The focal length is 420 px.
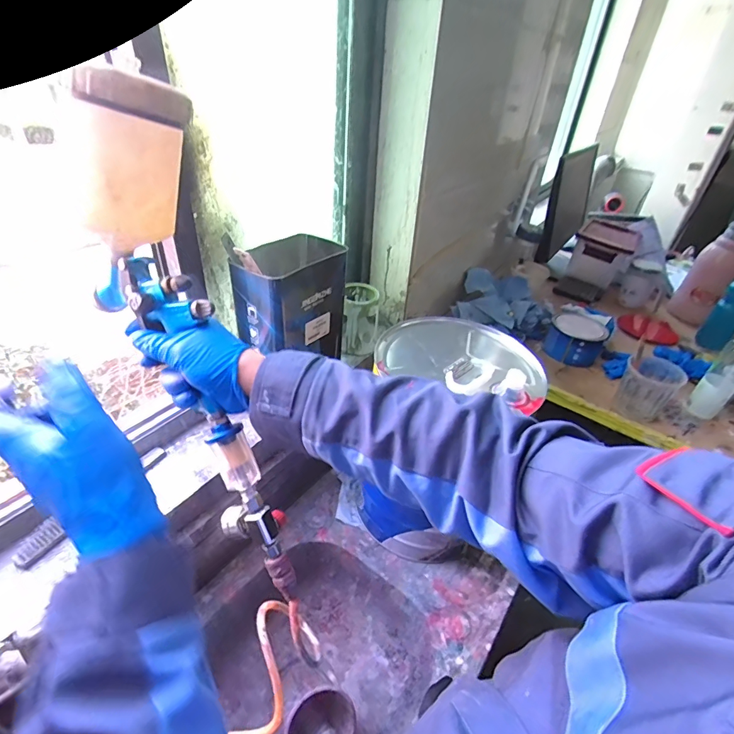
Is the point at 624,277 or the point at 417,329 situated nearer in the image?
the point at 417,329

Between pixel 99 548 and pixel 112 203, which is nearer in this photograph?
pixel 99 548

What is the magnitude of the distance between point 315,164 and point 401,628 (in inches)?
34.02

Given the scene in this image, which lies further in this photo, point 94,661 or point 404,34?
point 404,34

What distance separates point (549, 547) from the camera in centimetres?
27.3

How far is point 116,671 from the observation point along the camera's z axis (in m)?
0.23

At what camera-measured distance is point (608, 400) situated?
0.92 m

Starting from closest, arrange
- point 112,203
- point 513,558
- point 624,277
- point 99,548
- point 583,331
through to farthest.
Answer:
point 99,548 → point 513,558 → point 112,203 → point 583,331 → point 624,277

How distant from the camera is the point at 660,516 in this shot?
23.1 centimetres

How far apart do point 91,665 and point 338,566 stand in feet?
1.92

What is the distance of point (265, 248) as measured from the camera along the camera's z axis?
2.253 ft

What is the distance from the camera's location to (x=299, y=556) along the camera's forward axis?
2.583 ft

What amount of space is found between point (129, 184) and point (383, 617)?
0.73 m

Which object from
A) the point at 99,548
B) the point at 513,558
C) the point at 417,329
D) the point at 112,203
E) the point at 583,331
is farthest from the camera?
the point at 583,331

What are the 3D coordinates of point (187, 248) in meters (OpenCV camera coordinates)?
(-0.241, -0.158, 0.560)

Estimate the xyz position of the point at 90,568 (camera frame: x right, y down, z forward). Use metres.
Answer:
(-0.162, 0.118, 0.245)

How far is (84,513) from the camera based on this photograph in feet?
0.83

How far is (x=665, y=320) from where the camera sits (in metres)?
1.30

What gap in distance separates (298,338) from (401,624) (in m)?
0.51

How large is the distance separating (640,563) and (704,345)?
4.101 feet

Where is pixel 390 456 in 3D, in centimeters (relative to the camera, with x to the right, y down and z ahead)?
(1.9, 7.3, 34.1)

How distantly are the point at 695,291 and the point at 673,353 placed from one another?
0.37 m

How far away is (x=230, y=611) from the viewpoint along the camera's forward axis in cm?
65.6
